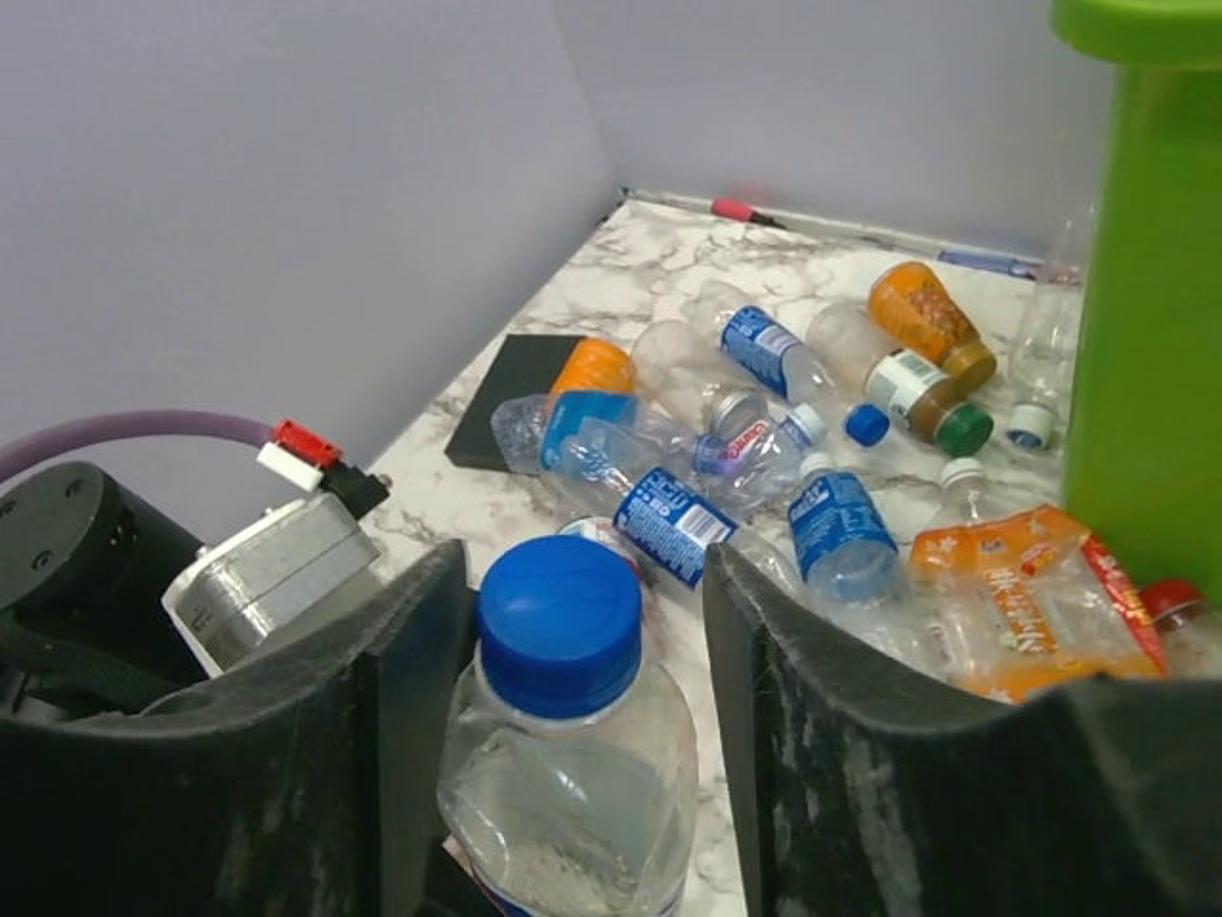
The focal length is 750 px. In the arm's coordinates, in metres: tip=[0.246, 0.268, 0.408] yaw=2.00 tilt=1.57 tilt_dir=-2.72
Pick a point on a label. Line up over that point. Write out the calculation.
Label: pixel (673, 526)
Going straight down, the gripper lands at: (587, 562)
Error right in the image ≈ -0.051 m, ignoring height (the point only appears right of the landing spot because of the viewpoint)
Error up in the image ≈ 0.222 m
Image right, in the arm's axes = (cos(yaw), sin(yaw)) = (cos(2.00), sin(2.00)) = (-0.416, 0.909)
Image up, in the arm's axes = (-sin(yaw), cos(yaw)) = (-0.909, -0.416)
Move = error right × image right + error up × image up = -0.051 × (-0.416, 0.909) + 0.222 × (-0.909, -0.416) = (-0.181, -0.139) m
Target = tip + move = (0.246, 0.268) + (-0.181, -0.139) = (0.065, 0.129) m
Length of the move = √((-0.181)² + (-0.139)²) = 0.228 m
Already lined up (within 0.02 m)? 0.228 ≥ 0.02, so no
